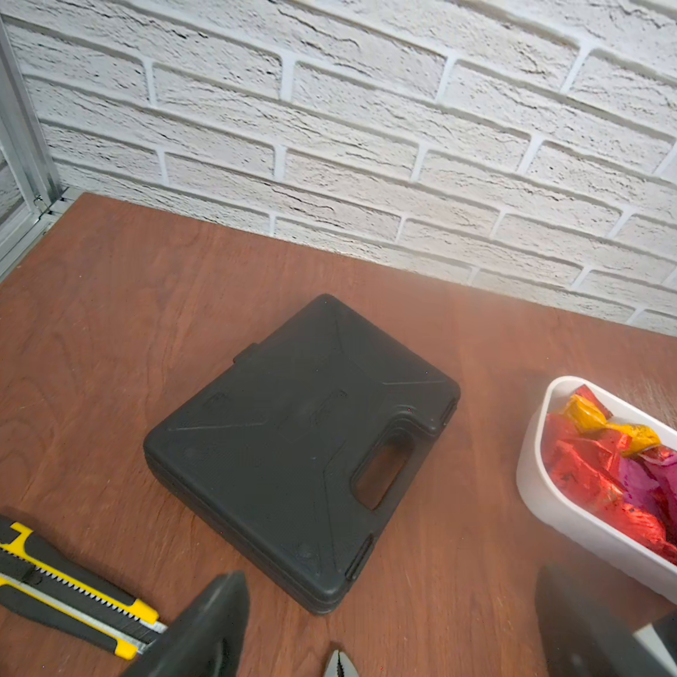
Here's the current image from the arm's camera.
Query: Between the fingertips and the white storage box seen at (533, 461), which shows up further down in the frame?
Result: the fingertips
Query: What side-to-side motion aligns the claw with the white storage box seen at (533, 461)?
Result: right: 13.8 centimetres
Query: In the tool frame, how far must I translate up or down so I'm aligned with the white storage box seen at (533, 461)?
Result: down: 17.1 centimetres
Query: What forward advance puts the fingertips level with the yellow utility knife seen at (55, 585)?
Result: approximately 11.6 centimetres
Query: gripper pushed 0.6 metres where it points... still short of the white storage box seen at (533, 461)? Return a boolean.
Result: false
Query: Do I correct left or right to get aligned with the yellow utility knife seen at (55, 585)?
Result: left
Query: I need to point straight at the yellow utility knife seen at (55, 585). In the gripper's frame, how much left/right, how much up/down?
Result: left: 23.8 centimetres, down: 16.7 centimetres
